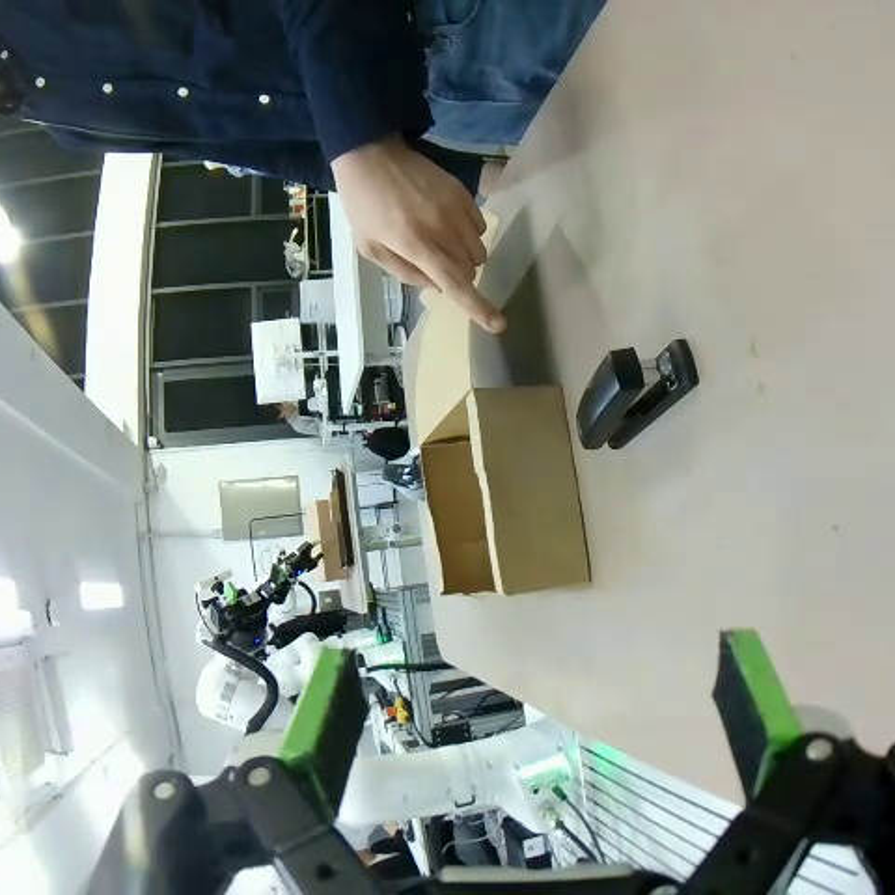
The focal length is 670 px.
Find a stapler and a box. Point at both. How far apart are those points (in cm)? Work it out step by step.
Stapler: pixel (629, 392), depth ≈ 40.7 cm
Box: pixel (500, 480), depth ≈ 57.1 cm
Difference across the image ≈ 9.9 cm
Depth difference = 57.1 - 40.7 = 16.4 cm
Total distance = √(difference across the image² + depth difference²) = √(9.9² + 16.4²) = 19.2 cm
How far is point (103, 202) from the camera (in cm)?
576.4
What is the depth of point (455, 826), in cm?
252.9
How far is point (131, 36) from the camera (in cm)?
50.8
